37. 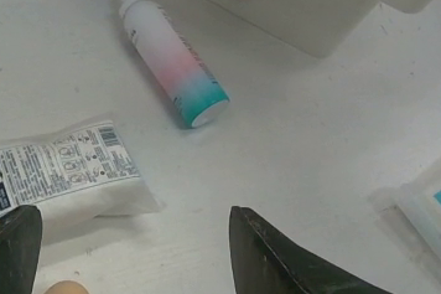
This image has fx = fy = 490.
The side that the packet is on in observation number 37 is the left.
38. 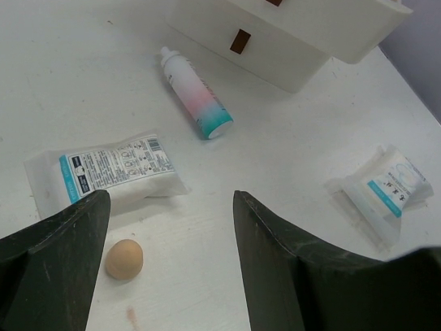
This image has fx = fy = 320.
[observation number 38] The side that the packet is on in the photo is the left.
